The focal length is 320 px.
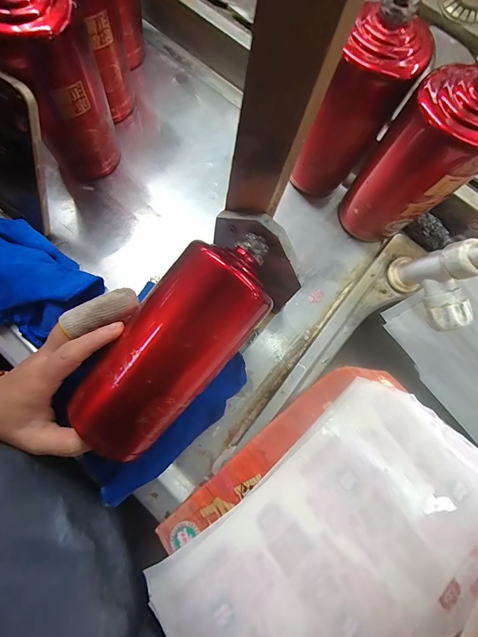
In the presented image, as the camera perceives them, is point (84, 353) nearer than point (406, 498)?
Yes

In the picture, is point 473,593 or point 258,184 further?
point 473,593

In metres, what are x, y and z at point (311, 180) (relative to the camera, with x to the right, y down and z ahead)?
(0.086, -0.165, 0.371)

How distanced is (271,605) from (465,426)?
296mm

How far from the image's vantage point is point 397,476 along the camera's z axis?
1.071ft

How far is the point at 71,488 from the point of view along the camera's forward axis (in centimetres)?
26.8

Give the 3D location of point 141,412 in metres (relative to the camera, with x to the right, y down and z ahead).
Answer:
(-0.071, 0.067, 0.229)

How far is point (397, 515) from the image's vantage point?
32.2 centimetres

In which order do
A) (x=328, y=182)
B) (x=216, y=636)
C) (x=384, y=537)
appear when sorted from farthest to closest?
(x=328, y=182), (x=384, y=537), (x=216, y=636)

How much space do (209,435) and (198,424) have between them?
0.107 ft

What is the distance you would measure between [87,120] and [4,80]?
7.6 centimetres

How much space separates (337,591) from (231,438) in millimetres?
152

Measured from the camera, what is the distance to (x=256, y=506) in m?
0.31

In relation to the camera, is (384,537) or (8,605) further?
(384,537)

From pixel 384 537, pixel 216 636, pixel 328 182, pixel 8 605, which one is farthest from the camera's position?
pixel 328 182

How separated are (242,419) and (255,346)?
78 millimetres

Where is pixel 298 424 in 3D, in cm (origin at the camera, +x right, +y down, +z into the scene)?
(5.9, 10.6, 33.6)

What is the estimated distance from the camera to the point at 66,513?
9.90 inches

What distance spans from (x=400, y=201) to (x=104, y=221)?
32.6 cm

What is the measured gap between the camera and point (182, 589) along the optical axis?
0.946 ft

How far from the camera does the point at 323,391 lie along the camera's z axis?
34.8 centimetres

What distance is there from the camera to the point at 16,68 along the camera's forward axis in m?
0.23

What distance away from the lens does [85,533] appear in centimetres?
25.9
